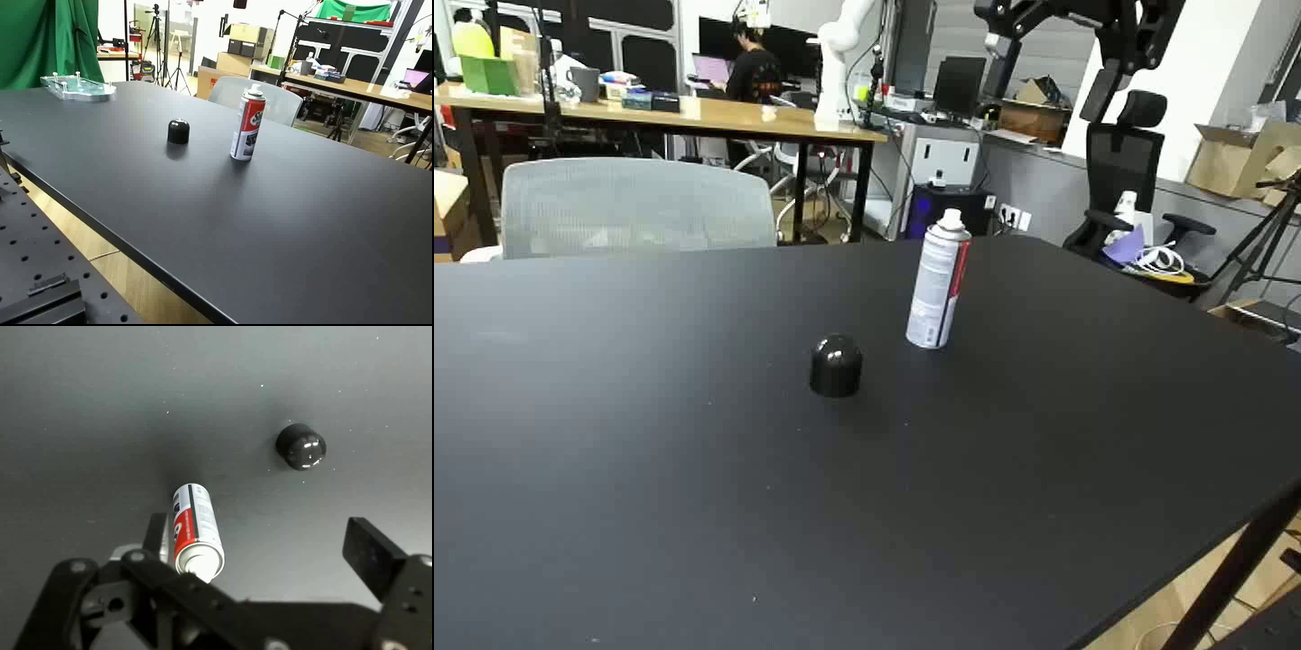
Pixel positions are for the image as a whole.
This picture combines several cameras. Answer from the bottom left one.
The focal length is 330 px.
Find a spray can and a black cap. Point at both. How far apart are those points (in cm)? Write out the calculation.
Spray can: pixel (198, 519), depth ≈ 37.2 cm
Black cap: pixel (302, 448), depth ≈ 40.1 cm
Gap across the image ≈ 15.2 cm
Depth gap = 40.1 - 37.2 = 2.9 cm
Straight-line distance = √(gap across the image² + depth gap²) = √(15.2² + 2.9²) = 15.5 cm
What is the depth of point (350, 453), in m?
0.461
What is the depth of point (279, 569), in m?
0.546
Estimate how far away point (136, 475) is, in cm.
45.1
